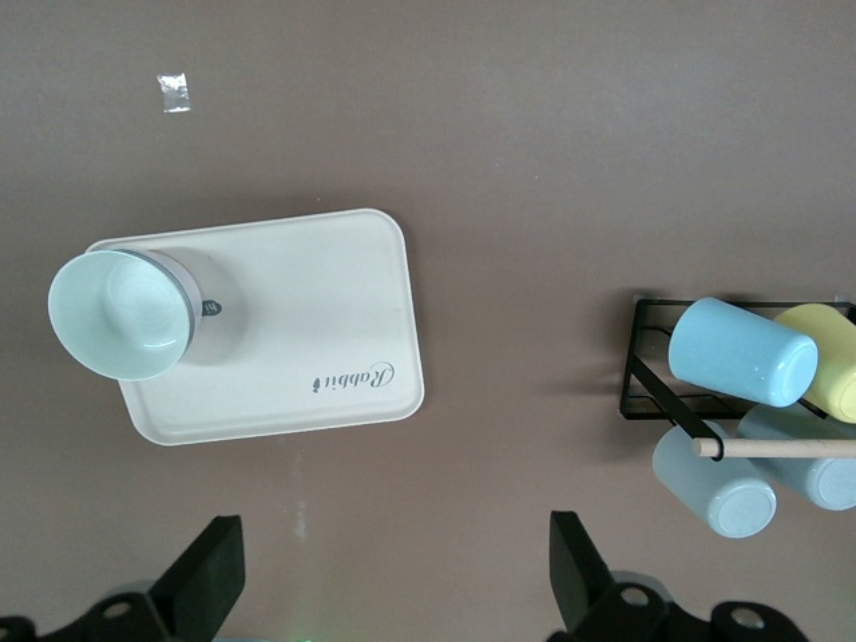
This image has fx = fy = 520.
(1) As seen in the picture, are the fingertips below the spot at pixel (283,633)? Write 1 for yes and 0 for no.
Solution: 0
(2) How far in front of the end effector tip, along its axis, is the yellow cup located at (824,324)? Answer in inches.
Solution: ~11 inches
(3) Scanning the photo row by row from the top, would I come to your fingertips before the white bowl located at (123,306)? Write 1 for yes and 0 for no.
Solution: 0
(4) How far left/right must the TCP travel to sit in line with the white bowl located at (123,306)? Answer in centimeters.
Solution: left: 28 centimeters
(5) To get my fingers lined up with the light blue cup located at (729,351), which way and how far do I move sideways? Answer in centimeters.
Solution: right: 24 centimeters
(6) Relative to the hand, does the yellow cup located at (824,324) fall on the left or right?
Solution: right
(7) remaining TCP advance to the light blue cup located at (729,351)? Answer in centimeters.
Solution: ~24 centimeters
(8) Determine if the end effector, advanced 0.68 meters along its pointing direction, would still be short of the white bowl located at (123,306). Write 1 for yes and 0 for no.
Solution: 0
